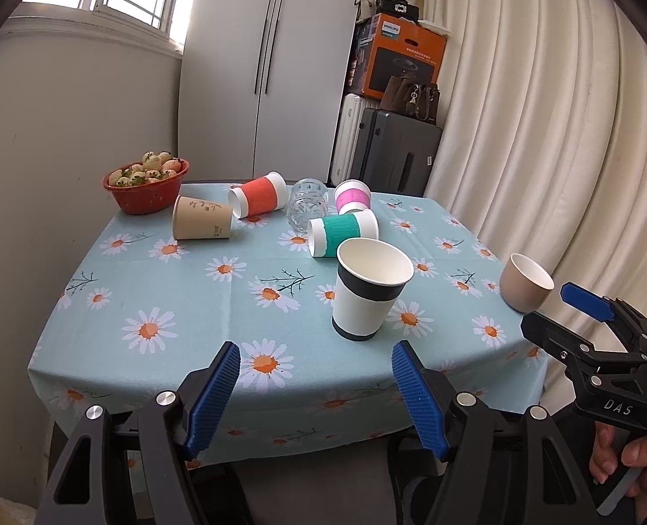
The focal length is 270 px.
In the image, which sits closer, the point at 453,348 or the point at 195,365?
the point at 195,365

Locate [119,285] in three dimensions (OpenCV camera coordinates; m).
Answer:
(-0.266, 0.026, 0.278)

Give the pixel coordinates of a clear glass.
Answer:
(308, 201)

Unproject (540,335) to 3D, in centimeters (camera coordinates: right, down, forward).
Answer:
(13.3, 4.2, 12.0)

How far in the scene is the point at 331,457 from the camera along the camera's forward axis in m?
0.50

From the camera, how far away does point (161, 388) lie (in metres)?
0.19

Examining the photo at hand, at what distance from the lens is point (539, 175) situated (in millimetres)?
744

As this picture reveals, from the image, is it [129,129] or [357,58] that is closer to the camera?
[129,129]

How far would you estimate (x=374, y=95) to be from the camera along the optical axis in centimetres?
125.9

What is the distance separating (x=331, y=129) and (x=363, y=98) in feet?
1.09

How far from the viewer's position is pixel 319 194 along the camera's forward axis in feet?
1.45

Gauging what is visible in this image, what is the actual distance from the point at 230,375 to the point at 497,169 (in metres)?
1.26

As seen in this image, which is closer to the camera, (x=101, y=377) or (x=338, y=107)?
(x=101, y=377)

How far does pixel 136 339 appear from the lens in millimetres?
224

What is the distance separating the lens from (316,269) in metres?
0.38

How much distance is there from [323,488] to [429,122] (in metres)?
1.57

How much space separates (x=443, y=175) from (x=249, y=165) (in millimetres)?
1171

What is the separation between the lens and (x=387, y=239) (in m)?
0.48
